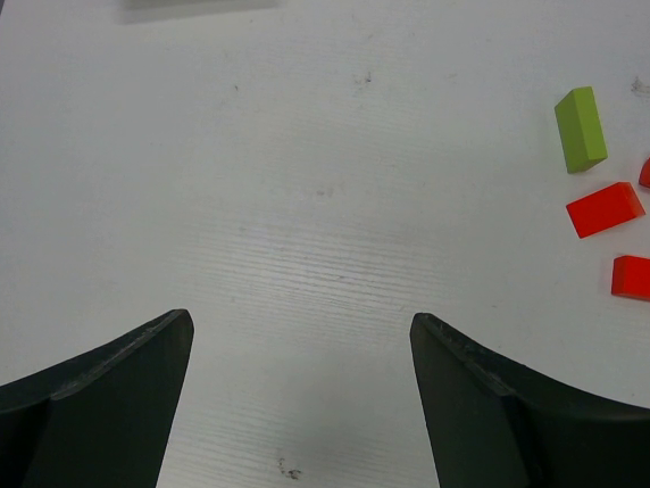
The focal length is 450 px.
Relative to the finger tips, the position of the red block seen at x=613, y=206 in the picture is higher.
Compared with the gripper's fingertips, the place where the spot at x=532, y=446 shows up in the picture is lower.
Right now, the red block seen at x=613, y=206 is 24.4 cm from the gripper tips.
